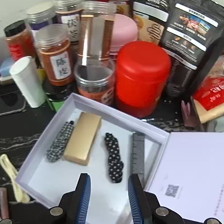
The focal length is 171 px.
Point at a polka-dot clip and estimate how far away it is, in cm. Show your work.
Location: (114, 156)
Opposite edges: (111, 133), (117, 183)
Span in the image = √((117 − 111)² + (183 − 133)²) = 50 px
Real span ≈ 9.7 cm
Distance = focal length × real span ÷ span in the image = 171 × 9.7 ÷ 50 = 33.2 cm
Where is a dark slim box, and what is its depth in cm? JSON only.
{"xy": [138, 156], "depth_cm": 33.0}
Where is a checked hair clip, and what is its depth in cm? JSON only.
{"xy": [59, 142], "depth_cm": 33.9}
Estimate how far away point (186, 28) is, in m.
0.253
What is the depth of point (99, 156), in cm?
35.1
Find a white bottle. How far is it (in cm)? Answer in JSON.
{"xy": [28, 81], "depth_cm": 32.9}
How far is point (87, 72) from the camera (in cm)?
29.9
